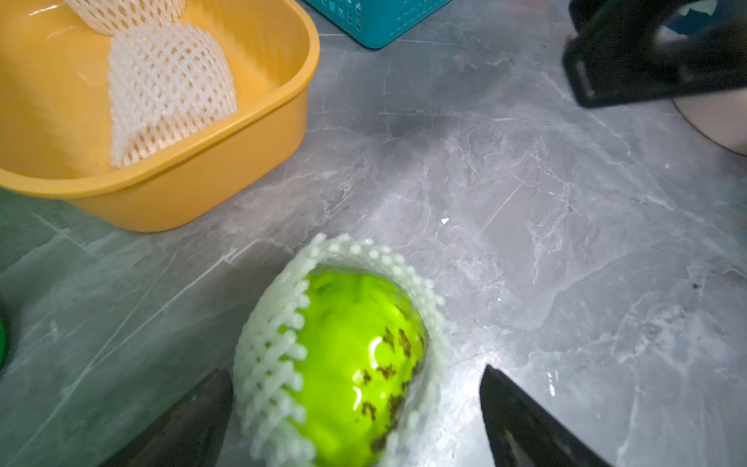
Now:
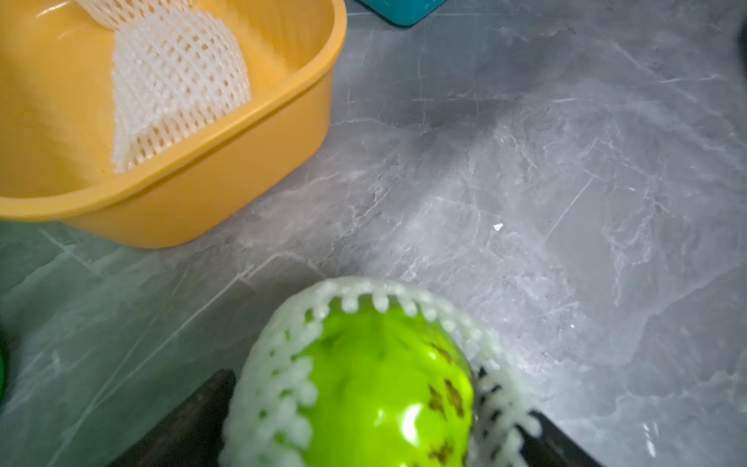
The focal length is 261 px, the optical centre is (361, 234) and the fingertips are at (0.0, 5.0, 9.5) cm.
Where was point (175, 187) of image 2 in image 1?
[174, 177]
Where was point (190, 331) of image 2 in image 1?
[180, 303]
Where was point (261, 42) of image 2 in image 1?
[245, 55]
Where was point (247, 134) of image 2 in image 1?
[234, 137]
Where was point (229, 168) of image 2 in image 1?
[218, 165]
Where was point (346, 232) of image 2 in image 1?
[318, 222]
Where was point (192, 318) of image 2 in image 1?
[181, 292]
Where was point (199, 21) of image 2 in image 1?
[190, 35]
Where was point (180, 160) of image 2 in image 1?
[178, 156]
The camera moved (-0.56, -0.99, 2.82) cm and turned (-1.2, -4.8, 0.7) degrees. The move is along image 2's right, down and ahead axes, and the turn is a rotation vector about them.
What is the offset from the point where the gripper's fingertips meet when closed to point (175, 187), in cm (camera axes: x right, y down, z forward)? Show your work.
Match in image 1: (174, 177)
Lens distortion: small
Without the rotation = (174, 177) rotated by (1.2, 4.8, -0.7) degrees = (204, 177)
Parallax in x = 204 - 175 = 29 px
Pixels from centre = 204 - 361 = -157 px
Depth = (focal length × move right - pixels from centre × move ahead) / parallax = (261 × (-0.56) - (-157) × 2.82) / 29 = (-146.16 - (-442.74)) / 29 = 296.58 / 29 = 10.2 cm
Right of the camera = (x - centre x) × depth / focal length = (175 - 361) × 10.2 / 261 = -7.3 cm
Down from the camera = (y - centre y) × depth / focal length = (187 - 234) × 10.2 / 261 = -1.8 cm
Offset = (right, down, depth) - fingertips = (-7.3, -1.8, 10.2) - (0.0, 5.0, 9.5) = (-7.3, -6.8, 0.7) cm
Between the fingers? no
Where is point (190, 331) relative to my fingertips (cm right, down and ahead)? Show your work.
Match in image 1: (180, 303)
Lens distortion: small
Without the rotation = (180, 303) rotated by (1.2, 4.8, -0.7) degrees = (212, 296)
Parallax in y = 296 - 331 = -35 px
Pixels from centre = 296 - 234 = 62 px
Depth = (focal length × move down - pixels from centre × move ahead) / parallax = (261 × (-0.99) - 62 × 2.82) / (-35) = (-258.39 - 174.84) / (-35) = -433.23 / (-35) = 12.4 cm
Right of the camera ≈ -8.1 cm
Down from the camera ≈ 4.3 cm
Offset = (right, down, depth) - fingertips = (-8.1, 4.3, 12.4) - (0.0, 5.0, 9.5) = (-8.1, -0.7, 2.9) cm
Between the fingers? no
